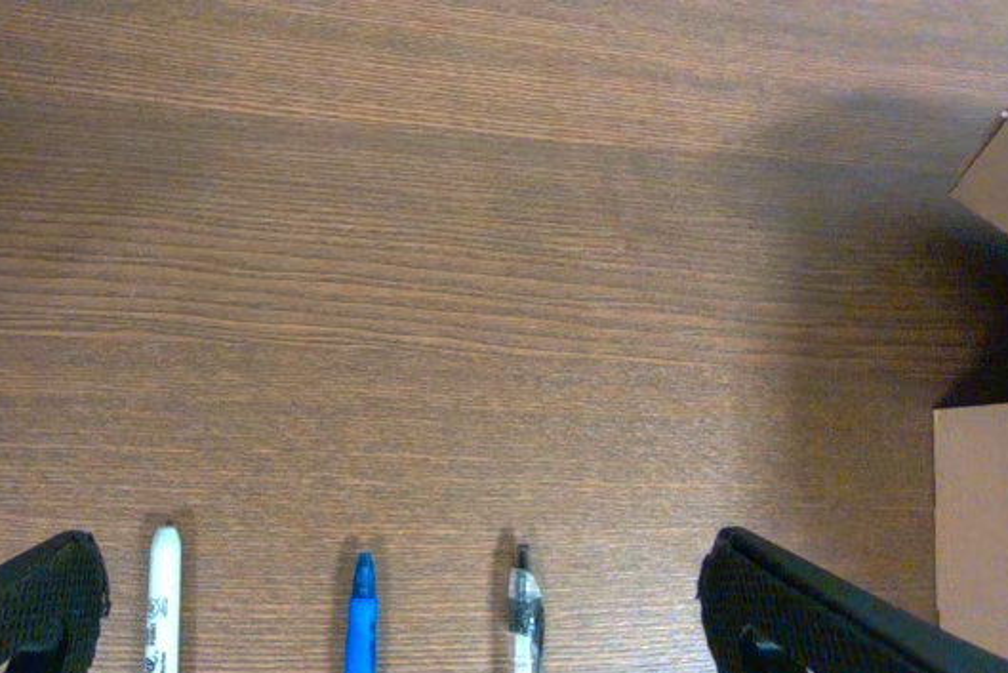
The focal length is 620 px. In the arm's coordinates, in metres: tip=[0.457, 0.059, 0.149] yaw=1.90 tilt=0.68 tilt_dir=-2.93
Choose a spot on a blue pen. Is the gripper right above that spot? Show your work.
Blue pen: at (362, 607)
Spot straight below the gripper: (374, 514)
Error right in the image ~ -0.004 m
Error up in the image ~ -0.033 m
Image right, in the arm's axes = (cos(yaw), sin(yaw)) = (cos(1.90), sin(1.90)) = (-0.323, 0.946)
Image up, in the arm's axes = (-sin(yaw), cos(yaw)) = (-0.946, -0.323)
Move = error right * image right + error up * image up = -0.004 * (-0.323, 0.946) + (-0.033) * (-0.946, -0.323) = (0.033, 0.007) m
Target = tip + move = (0.457, 0.059) + (0.033, 0.007) = (0.490, 0.066) m
Distance to move = sqrt(0.033**2 + 0.007**2) = 0.034 m
Lined up (within 0.02 m)? 0.034 >= 0.02, so no
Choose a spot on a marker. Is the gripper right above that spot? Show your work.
Marker: at (168, 546)
Spot straight below the gripper: (374, 514)
Error right in the image ~ -0.077 m
Error up in the image ~ -0.013 m
Image right, in the arm's axes = (cos(yaw), sin(yaw)) = (cos(1.90), sin(1.90)) = (-0.323, 0.946)
Image up, in the arm's axes = (-sin(yaw), cos(yaw)) = (-0.946, -0.323)
Move = error right * image right + error up * image up = -0.077 * (-0.323, 0.946) + (-0.013) * (-0.946, -0.323) = (0.037, -0.069) m
Target = tip + move = (0.457, 0.059) + (0.037, -0.069) = (0.494, -0.010) m
Distance to move = sqrt(0.037**2 + (-0.069)**2) = 0.078 m
Lined up (within 0.02 m)? 0.078 >= 0.02, so no
